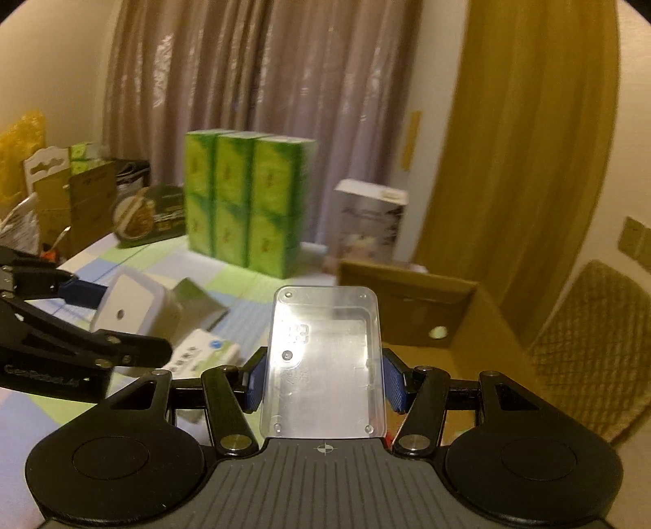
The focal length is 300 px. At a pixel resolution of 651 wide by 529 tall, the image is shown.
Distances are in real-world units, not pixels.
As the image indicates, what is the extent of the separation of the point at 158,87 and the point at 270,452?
191.1 centimetres

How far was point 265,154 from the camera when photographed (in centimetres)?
48.4

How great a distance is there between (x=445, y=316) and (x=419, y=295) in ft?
0.204

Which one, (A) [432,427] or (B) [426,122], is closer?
(A) [432,427]

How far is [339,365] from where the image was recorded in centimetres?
12.3

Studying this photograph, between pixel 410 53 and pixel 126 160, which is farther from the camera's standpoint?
pixel 126 160

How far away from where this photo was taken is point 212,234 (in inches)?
23.49

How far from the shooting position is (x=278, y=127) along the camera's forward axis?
1.398 m

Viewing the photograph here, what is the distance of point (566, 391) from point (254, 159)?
2.822 feet

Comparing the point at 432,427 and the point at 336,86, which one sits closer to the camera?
the point at 432,427

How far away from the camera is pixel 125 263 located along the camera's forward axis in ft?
1.783

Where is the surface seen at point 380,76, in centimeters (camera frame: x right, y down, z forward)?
(26.4, -96.3, 117.0)

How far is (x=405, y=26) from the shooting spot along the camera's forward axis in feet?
3.446

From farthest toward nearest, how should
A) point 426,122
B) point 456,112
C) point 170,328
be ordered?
point 426,122 > point 456,112 > point 170,328

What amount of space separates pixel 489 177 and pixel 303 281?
0.499 metres

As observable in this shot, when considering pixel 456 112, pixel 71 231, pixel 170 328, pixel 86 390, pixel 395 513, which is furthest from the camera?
pixel 71 231

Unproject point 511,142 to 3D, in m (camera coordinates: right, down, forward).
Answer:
(0.445, -0.334, 0.565)

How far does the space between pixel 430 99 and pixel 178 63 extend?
1.373 meters

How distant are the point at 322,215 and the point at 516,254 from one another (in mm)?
1035

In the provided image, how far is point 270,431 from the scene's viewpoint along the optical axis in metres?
0.104

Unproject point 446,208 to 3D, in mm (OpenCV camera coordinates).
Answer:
(294, -177, 673)

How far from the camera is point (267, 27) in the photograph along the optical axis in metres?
1.103

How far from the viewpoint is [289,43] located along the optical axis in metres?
1.167
